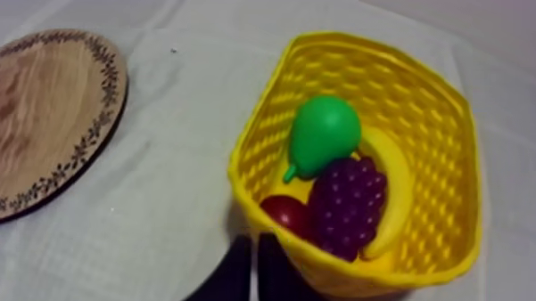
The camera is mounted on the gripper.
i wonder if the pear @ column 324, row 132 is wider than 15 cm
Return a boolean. False
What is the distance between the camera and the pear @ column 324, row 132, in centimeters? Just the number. 29.0
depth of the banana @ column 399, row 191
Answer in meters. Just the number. 0.305
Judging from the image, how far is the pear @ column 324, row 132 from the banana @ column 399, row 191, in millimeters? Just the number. 91
